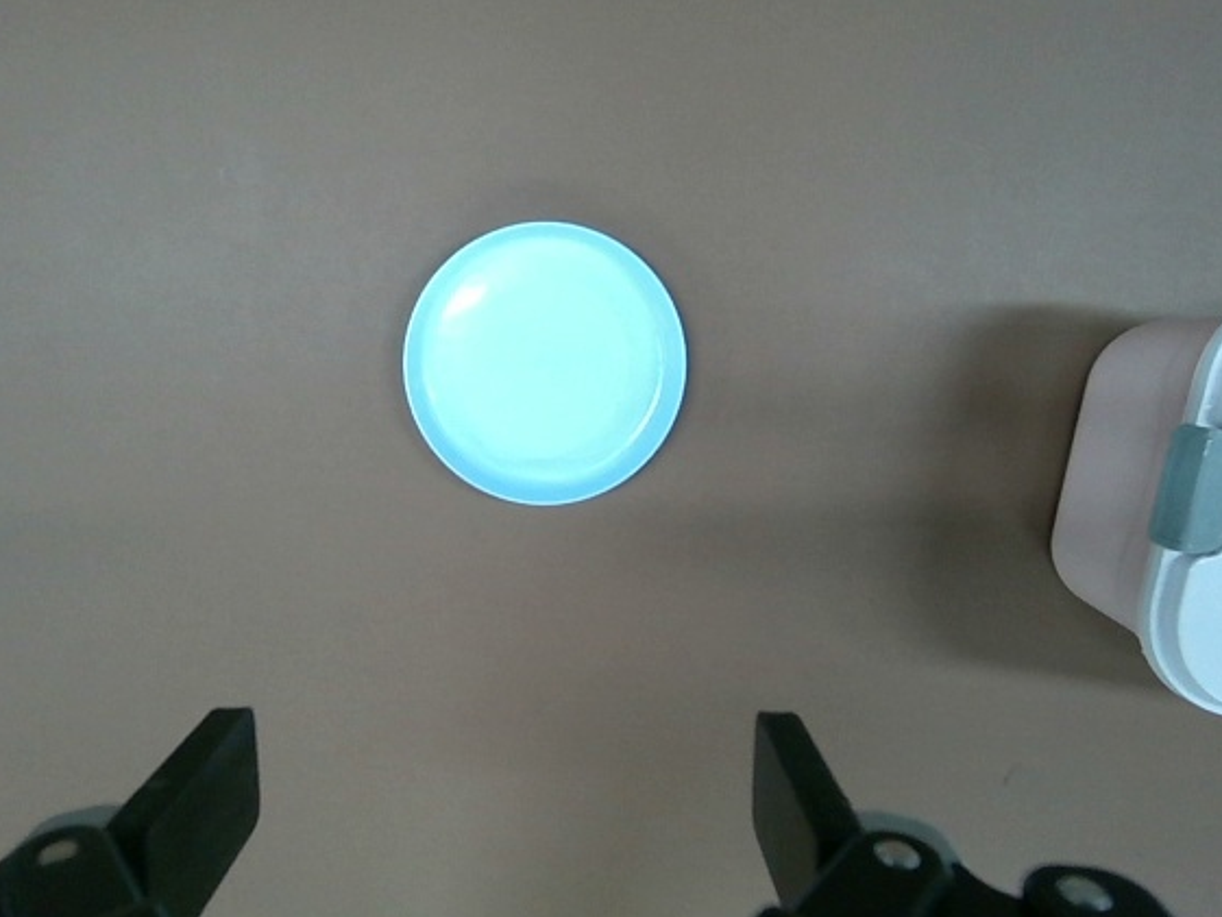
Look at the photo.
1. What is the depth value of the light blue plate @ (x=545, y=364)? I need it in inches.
22.4 in
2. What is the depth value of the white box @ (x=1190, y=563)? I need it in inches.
17.2 in
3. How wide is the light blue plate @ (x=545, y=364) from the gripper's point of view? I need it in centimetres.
18.8 cm
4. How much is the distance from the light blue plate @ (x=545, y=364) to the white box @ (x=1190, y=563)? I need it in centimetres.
38.1 cm
